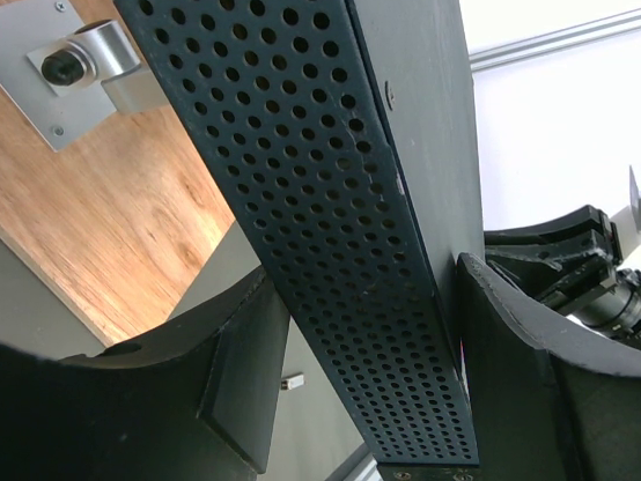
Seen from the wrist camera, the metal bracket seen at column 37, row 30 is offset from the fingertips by 10.1 in left.
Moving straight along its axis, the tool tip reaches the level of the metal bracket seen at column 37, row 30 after 9.4 in.
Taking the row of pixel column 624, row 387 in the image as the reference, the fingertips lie above it.
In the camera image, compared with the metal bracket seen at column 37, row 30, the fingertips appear lower.
